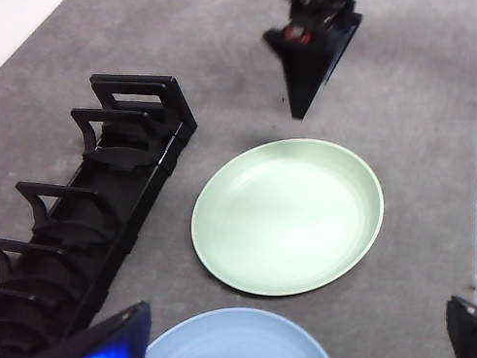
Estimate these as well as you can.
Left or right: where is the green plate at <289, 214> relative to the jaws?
Left.
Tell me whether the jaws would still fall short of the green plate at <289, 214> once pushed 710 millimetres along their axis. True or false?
False.
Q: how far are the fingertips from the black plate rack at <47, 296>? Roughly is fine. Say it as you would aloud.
Three hundred eighty-seven millimetres.
